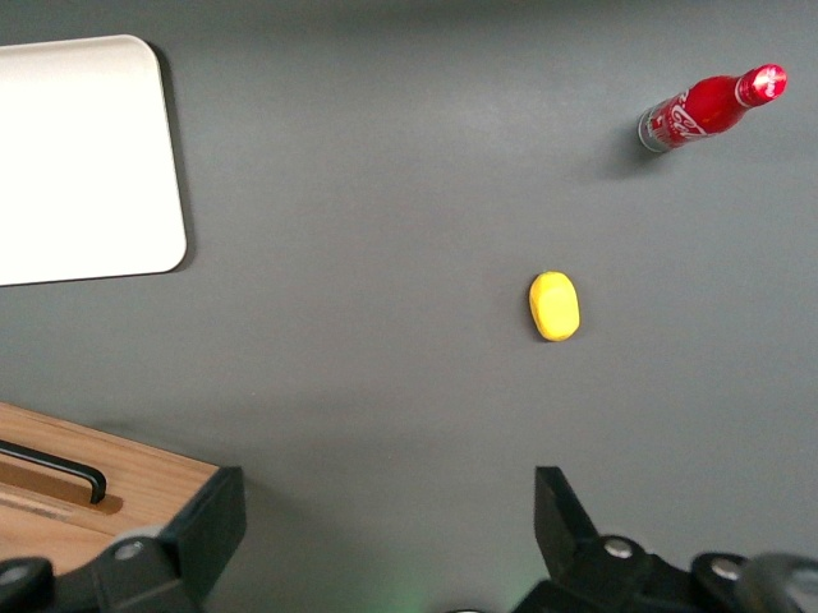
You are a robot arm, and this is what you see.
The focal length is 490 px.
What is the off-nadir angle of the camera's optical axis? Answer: about 9°
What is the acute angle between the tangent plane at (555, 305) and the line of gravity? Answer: about 88°
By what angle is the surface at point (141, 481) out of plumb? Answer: about 0°
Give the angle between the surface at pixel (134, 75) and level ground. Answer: about 1°
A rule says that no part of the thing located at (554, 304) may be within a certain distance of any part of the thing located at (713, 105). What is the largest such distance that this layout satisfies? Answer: about 16.3 centimeters
